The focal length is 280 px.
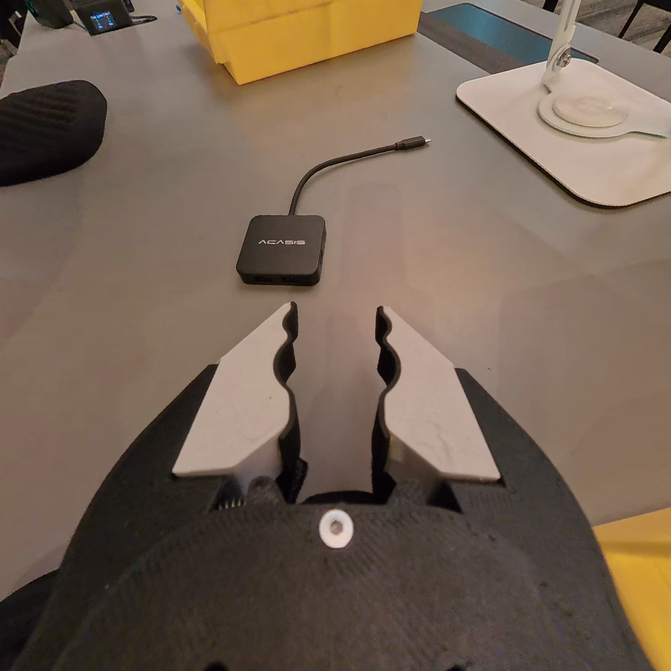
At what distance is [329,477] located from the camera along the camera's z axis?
149mm

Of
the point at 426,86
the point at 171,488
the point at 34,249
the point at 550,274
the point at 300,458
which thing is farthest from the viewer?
the point at 426,86

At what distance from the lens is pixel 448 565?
45mm

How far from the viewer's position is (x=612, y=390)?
0.160 m

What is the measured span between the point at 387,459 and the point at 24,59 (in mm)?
800

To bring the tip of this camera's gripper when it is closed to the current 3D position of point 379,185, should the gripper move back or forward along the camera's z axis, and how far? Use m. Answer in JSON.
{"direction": "forward", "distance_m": 0.102}

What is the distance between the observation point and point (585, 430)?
15.1cm

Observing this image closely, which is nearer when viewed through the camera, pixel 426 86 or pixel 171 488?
pixel 171 488

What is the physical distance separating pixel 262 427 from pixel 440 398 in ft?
0.165

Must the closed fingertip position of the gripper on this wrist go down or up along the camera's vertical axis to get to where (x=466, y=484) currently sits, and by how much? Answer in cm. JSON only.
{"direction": "down", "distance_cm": 4.7}

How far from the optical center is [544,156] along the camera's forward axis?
0.821ft

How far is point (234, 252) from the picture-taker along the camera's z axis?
0.749 ft

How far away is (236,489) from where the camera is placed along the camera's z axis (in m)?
0.064

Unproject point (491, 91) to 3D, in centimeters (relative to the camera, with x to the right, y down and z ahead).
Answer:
(17.0, -26.6, 30.7)

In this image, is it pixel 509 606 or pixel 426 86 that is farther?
pixel 426 86

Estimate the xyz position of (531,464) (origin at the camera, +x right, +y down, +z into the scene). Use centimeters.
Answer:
(4.5, 3.0, 6.5)

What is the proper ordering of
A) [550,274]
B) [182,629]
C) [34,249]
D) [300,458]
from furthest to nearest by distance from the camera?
[34,249] > [550,274] > [300,458] > [182,629]

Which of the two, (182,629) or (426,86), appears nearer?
(182,629)

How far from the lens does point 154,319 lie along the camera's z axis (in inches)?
8.01

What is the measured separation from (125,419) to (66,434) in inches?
1.38

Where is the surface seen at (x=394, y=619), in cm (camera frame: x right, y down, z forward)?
(0.8, 4.0, 4.0)

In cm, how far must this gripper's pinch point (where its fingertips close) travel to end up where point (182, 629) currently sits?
12.8

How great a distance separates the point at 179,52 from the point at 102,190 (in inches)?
12.72

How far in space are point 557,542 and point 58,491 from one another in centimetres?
22.3

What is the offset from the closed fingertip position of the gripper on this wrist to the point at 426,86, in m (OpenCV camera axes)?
(0.107, -0.278, 0.179)

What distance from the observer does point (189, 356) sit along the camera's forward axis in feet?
0.616

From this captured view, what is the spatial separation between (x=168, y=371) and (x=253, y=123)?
295 mm
